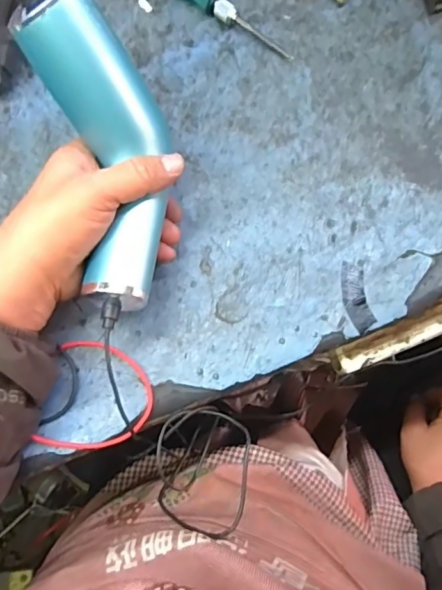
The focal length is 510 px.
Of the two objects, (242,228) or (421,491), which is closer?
(242,228)

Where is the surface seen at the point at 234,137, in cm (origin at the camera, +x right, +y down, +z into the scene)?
(1.3, -13.3, 44.4)

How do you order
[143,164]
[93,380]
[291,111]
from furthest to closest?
[291,111], [93,380], [143,164]

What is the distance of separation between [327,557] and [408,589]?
0.110 m

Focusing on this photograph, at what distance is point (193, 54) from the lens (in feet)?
1.543

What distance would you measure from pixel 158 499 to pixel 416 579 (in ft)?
0.812

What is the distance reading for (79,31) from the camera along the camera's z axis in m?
0.329

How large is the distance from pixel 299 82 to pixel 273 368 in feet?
0.826

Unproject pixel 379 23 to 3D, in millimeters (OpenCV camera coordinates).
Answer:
(146, -246, 471)

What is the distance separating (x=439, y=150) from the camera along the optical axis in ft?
1.410

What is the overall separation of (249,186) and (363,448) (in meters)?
0.360

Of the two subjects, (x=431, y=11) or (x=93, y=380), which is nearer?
(x=93, y=380)

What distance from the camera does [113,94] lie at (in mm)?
353

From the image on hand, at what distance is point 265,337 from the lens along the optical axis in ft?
1.285

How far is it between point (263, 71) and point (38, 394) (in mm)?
326

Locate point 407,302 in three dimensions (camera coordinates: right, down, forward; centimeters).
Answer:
(14.7, 0.7, 39.3)

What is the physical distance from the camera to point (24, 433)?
0.357 meters

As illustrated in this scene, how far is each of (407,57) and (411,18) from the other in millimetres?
44

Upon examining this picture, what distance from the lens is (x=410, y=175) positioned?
16.69 inches

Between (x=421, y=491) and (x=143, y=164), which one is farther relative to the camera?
(x=421, y=491)

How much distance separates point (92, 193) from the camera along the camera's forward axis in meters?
0.335

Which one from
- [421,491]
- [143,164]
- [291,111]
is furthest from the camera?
[421,491]

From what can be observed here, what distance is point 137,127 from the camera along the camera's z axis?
0.369m
